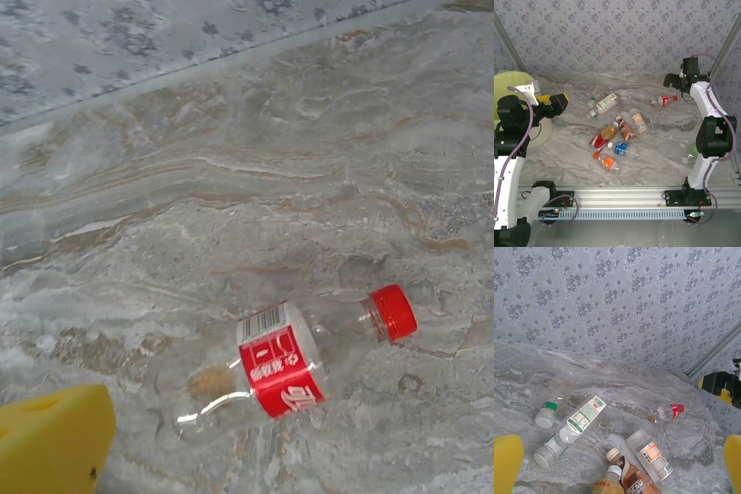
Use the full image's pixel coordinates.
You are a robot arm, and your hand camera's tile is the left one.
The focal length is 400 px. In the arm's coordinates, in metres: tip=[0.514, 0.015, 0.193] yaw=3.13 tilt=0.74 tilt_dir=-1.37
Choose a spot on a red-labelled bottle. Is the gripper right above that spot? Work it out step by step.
Red-labelled bottle: at (284, 371)
Where the gripper would land: (359, 375)
Offset right in the picture ~ -0.034 m
Offset up in the picture ~ 0.005 m
Picture right, in the arm's axes = (cos(yaw), sin(yaw)) = (cos(3.13), sin(3.13)) = (-1.000, 0.012)
Picture up, in the arm's axes = (-sin(yaw), cos(yaw)) = (-0.012, -1.000)
Move = offset right * picture right + offset up * picture up = -0.034 * (-1.000, 0.012) + 0.005 * (-0.012, -1.000) = (0.034, -0.005) m
New position = tip + move = (0.514, 0.015) + (0.034, -0.005) = (0.548, 0.010) m
Length of the move = sqrt(0.034**2 + (-0.005)**2) = 0.034 m
Lined up (within 0.02 m)? 0.034 >= 0.02, so no
